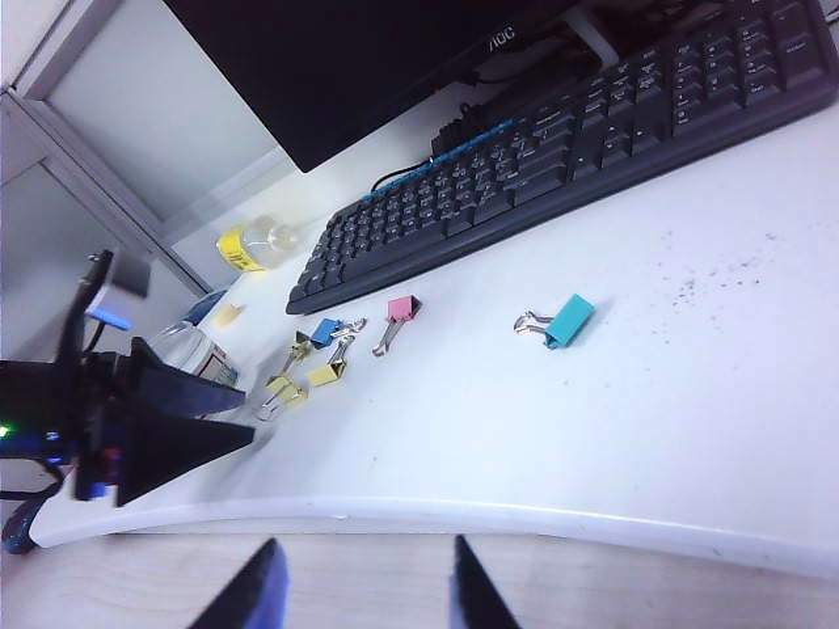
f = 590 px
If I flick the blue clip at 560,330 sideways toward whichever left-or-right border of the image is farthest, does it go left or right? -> left
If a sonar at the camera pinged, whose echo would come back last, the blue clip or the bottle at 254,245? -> the bottle
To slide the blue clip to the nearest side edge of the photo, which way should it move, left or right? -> right
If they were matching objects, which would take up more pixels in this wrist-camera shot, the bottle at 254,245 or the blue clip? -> the blue clip
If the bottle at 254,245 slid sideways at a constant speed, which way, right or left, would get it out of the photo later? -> right
